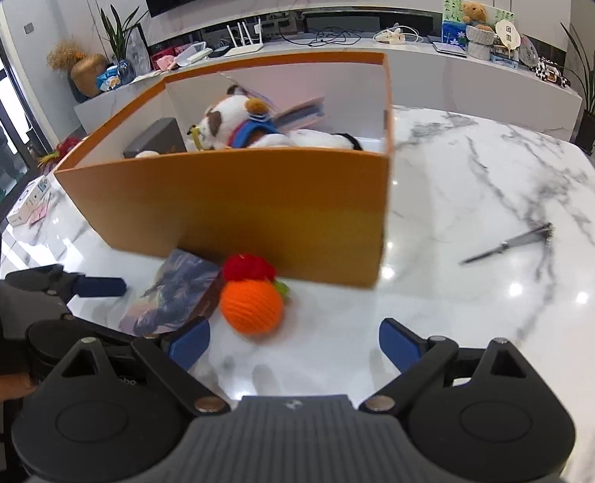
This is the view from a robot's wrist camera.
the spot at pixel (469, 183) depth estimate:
27.0 centimetres
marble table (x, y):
(474, 185)
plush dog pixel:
(239, 120)
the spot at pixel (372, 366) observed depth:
17.2 centimetres
